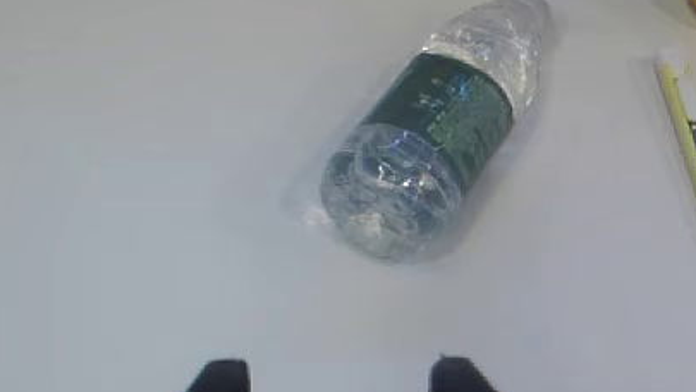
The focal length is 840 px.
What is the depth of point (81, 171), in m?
0.43
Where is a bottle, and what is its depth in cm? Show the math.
Location: (399, 177)
Edges: (397, 80), (490, 156)
Size in pixels = √((490 − 397)² + (156 − 80)²) = 120 px
Actual size ≈ 5.4 cm
Depth = focal length × actual size ÷ size in pixels = 840 × 5.4 ÷ 120 = 37.8 cm
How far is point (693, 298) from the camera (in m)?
0.38
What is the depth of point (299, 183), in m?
0.42
